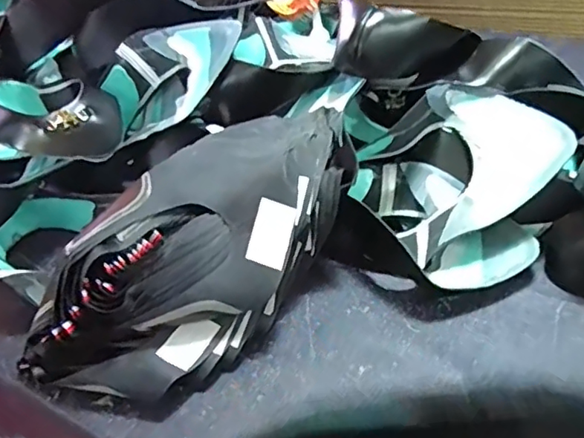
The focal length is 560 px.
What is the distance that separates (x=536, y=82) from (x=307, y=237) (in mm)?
288

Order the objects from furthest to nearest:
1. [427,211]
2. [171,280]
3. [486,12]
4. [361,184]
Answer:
[486,12], [361,184], [427,211], [171,280]

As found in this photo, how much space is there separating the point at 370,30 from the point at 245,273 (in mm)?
257

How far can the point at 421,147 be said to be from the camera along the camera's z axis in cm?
59.3

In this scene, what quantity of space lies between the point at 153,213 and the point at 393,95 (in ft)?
1.05

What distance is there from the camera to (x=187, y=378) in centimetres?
44.6

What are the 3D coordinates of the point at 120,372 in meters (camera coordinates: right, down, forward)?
(-0.135, 0.121, 0.444)

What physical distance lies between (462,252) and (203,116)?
31.3 centimetres

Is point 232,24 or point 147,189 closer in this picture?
point 147,189

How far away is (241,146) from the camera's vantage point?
1.822ft

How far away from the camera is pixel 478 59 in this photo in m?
0.58

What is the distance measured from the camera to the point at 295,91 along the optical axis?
2.095ft

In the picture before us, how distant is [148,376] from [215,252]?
11.0 cm

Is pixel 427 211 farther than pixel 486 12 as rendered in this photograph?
No

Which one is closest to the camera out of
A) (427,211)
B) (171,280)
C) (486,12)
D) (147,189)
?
(171,280)

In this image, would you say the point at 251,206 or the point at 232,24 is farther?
the point at 232,24

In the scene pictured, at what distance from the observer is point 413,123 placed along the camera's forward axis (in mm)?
568

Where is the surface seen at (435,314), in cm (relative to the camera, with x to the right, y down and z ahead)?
(12.6, 8.4, 49.8)

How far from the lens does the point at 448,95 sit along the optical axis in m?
0.57

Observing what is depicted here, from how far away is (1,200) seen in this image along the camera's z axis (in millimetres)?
559

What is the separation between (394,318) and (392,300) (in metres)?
0.03

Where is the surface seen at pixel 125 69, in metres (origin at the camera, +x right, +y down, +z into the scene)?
(-0.205, -0.184, 0.693)

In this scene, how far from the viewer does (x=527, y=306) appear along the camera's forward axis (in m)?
0.50
